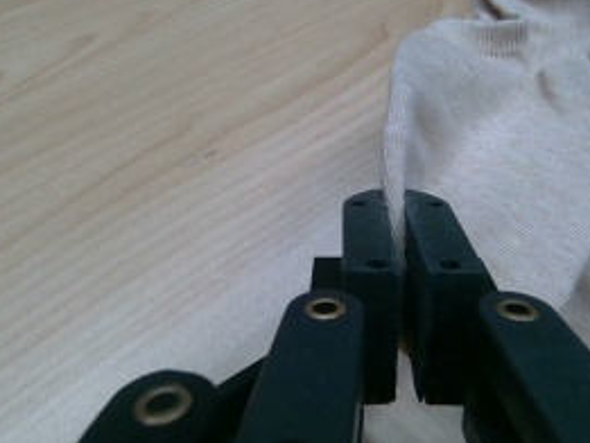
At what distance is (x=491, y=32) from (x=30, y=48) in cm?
23.8

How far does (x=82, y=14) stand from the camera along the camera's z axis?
29.0 cm

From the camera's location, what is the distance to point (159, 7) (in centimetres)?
29.4

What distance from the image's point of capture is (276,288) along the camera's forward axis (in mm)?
187

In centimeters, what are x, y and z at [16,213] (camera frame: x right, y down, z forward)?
(-11.1, -0.3, 20.9)

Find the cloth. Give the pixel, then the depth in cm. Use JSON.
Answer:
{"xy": [523, 136], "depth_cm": 13.6}

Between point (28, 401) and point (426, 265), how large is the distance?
0.15 metres

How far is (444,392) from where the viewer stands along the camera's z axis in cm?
8.0

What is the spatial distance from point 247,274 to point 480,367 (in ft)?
0.41

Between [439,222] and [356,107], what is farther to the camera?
[356,107]

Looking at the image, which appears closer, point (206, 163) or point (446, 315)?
point (446, 315)

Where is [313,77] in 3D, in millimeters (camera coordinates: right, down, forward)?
(10, -75, 255)

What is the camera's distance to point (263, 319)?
0.589 ft

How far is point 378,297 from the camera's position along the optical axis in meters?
0.08

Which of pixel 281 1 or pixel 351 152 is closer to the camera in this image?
pixel 351 152

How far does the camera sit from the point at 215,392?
6.3 cm

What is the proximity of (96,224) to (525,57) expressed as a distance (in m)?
0.17

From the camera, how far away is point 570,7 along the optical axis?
16.5cm
